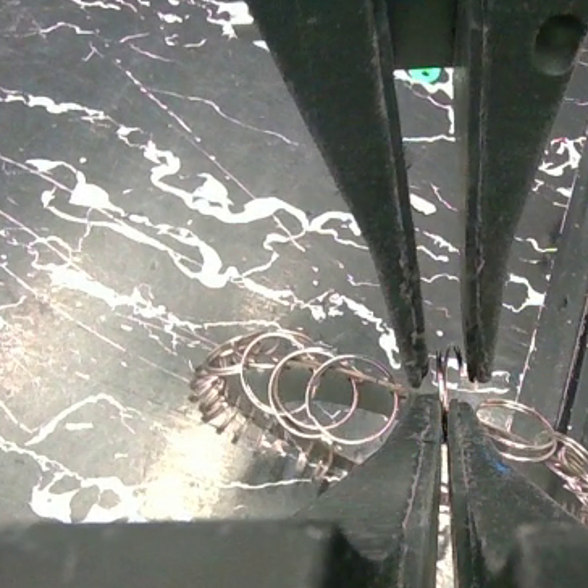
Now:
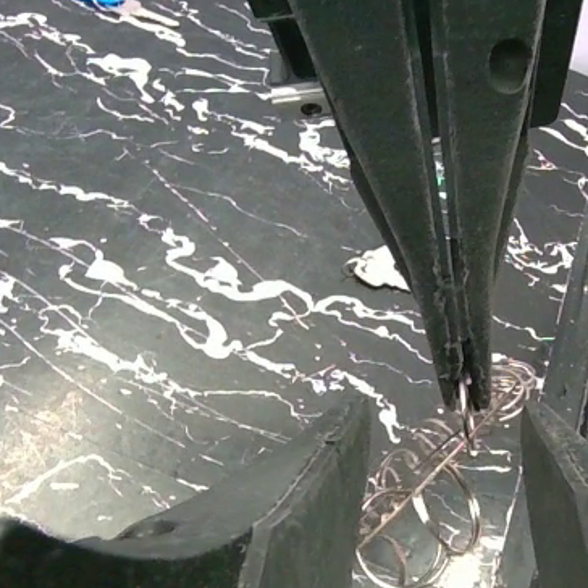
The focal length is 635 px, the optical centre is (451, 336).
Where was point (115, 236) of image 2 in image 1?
[94, 155]
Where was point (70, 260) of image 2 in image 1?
[51, 186]
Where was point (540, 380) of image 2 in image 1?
[541, 296]
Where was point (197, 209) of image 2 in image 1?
[179, 117]
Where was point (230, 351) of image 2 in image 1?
[226, 279]
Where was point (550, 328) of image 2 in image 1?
[552, 238]
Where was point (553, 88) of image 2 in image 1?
moved
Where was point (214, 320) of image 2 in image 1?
[207, 246]
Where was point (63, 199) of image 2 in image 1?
[34, 112]
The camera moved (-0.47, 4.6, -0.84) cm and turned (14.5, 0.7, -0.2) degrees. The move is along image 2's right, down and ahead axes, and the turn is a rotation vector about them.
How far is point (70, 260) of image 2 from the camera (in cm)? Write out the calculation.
In image 1: (51, 186)
Lens distortion: too large to triangulate
Depth by eye ≈ 34.4 cm
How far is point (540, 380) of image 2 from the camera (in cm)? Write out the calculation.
In image 1: (541, 296)
Lens distortion: small
Corrected for the turn = (541, 296) rotated by (-14.5, -0.7, 0.2) degrees = (534, 458)
Shift in y = 458 - 380 = 78 px
Pixels from centre = 458 - 336 = 122 px
Depth = (focal length · move down - pixels from centre · move ahead) / shift = (635 · 4.6 - 122 · (-0.84)) / 78 = (2921 - (-102.48)) / 78 = 3023.48 / 78 = 38.8 cm
